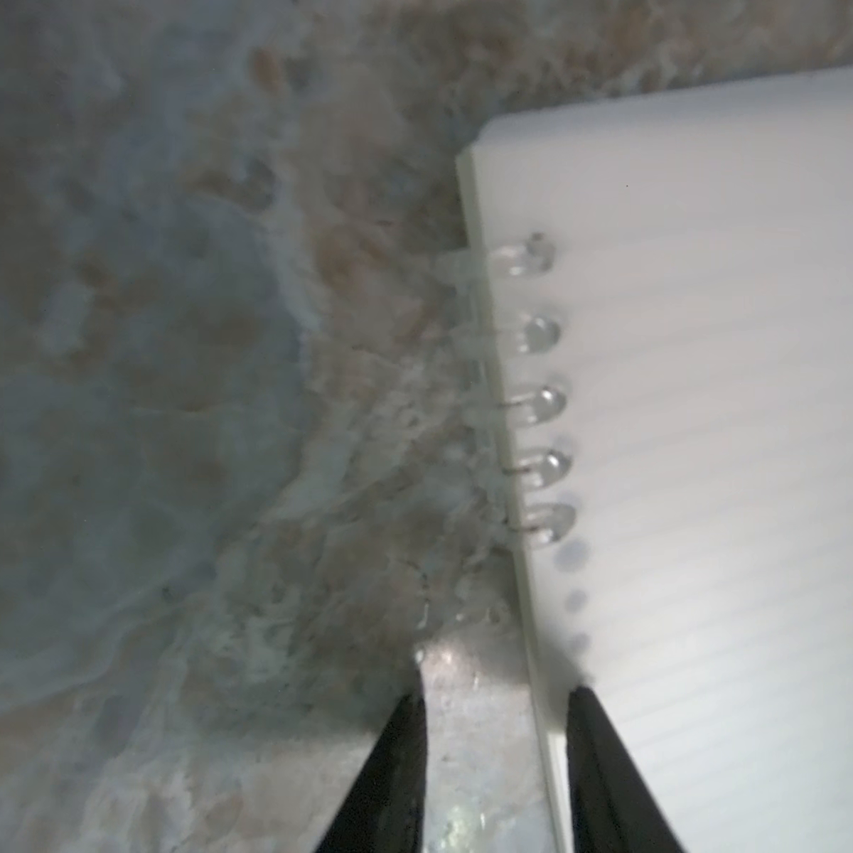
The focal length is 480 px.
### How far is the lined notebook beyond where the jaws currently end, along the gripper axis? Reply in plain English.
The approach depth from the fingertips to the lined notebook is about 2.4 centimetres.

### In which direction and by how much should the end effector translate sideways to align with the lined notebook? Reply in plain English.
Relative to the jaws, the side-to-side position of the lined notebook is 5.9 centimetres right.

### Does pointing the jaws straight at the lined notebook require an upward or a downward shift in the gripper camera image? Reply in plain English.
In the wrist camera image, pointing straight at the lined notebook requires the gripper to move up.

